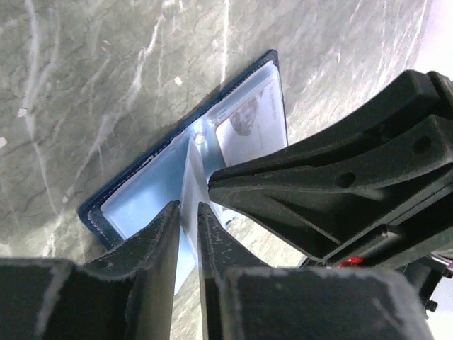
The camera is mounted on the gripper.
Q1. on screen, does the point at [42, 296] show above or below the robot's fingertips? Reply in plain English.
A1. The point at [42, 296] appears below the robot's fingertips in the picture.

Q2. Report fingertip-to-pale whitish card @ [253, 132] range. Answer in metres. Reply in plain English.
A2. Around 0.080 m to the pale whitish card @ [253, 132].

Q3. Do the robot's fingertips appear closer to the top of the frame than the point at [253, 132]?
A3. No.

